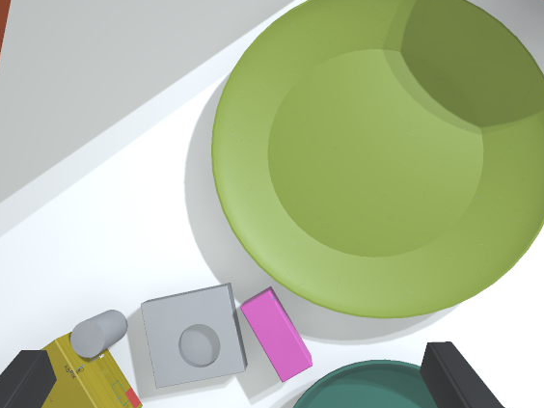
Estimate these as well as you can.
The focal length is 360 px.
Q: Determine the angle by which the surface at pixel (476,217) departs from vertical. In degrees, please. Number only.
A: 69
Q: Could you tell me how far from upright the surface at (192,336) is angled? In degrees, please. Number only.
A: 90
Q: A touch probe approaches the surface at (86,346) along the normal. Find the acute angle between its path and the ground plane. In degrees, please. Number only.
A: 90
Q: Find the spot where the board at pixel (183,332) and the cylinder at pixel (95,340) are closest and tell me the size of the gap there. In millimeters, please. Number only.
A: 19
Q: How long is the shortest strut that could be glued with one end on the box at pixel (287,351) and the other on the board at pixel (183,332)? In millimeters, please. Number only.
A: 7
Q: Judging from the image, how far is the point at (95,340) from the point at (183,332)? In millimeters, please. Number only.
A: 58
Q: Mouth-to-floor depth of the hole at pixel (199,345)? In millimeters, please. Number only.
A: 6
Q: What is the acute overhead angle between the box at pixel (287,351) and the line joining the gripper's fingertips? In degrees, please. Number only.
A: 60
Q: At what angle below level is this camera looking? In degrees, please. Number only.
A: 85
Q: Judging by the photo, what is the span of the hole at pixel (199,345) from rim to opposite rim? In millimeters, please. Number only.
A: 30
